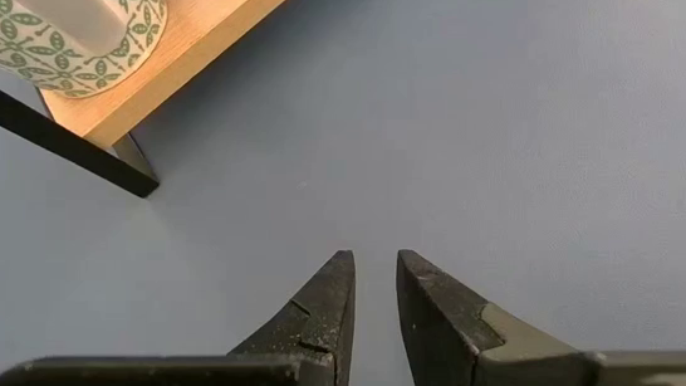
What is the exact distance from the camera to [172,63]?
0.175m

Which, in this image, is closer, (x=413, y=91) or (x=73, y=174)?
(x=413, y=91)

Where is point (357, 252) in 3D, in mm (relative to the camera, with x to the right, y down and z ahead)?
(6, 23, 157)

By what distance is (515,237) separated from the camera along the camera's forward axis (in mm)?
141

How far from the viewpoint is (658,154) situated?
13.8cm

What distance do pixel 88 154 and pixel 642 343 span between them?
0.713 ft

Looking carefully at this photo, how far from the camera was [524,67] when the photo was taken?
0.168 meters

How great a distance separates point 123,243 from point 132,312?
3.6 cm

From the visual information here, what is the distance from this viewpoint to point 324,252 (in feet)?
0.529

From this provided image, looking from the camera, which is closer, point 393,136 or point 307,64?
point 393,136

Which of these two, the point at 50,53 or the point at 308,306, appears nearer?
the point at 308,306

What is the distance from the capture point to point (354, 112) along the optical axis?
7.32 inches

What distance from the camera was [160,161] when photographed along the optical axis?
8.35 inches

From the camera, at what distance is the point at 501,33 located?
7.06 inches

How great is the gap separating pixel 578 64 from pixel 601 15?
0.026 metres

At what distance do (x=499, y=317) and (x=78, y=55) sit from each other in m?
0.179

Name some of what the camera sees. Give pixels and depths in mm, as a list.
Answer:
- green-patterned mug (53,29): 148 mm

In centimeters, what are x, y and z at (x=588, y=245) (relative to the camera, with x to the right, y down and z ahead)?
(8.1, 1.7, 13.3)
